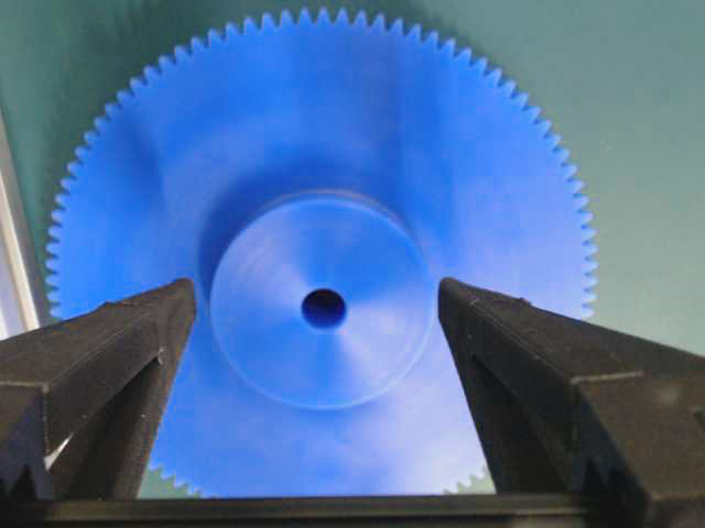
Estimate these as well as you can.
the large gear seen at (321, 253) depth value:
195 mm
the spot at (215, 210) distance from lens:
200 mm
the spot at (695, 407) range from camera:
89 mm
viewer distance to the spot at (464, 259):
205 mm
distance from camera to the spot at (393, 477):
224 mm
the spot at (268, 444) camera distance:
219 mm
